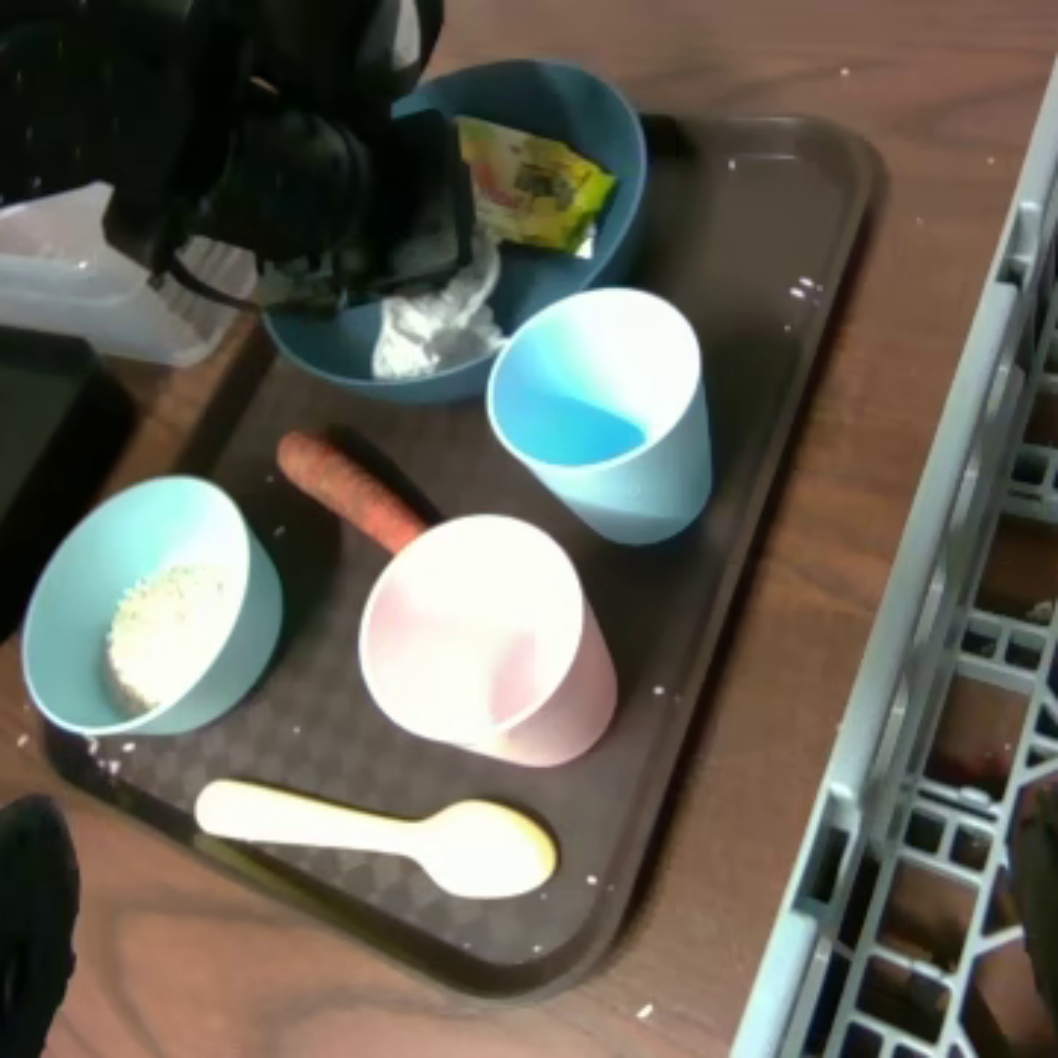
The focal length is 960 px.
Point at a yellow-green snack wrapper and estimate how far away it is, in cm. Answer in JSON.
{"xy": [545, 189], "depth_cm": 45.6}
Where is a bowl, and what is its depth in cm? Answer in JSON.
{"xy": [166, 524], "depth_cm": 44.6}
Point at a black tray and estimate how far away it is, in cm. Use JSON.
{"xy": [759, 189], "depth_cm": 45.3}
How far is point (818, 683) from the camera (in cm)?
34.5
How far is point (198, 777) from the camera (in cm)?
41.7
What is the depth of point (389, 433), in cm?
46.6
